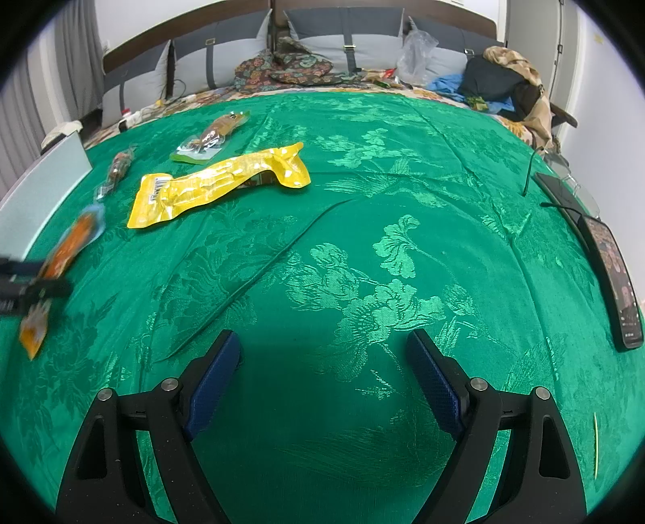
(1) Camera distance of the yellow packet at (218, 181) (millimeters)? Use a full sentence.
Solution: In this image, the depth of the yellow packet at (218, 181) is roughly 185 millimetres.
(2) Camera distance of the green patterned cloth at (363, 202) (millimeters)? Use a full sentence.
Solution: In this image, the depth of the green patterned cloth at (363, 202) is roughly 184 millimetres.
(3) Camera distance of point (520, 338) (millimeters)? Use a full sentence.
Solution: In this image, the depth of point (520, 338) is roughly 109 millimetres.
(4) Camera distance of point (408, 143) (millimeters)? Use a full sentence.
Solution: In this image, the depth of point (408, 143) is roughly 254 millimetres.
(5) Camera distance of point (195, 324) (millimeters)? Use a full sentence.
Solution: In this image, the depth of point (195, 324) is roughly 125 millimetres.
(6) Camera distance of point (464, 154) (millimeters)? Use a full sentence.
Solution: In this image, the depth of point (464, 154) is roughly 246 millimetres.
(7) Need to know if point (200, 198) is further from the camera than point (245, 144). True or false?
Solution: false
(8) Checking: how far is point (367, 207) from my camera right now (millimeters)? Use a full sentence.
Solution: Relative to the camera, point (367, 207) sits at a depth of 179 millimetres.
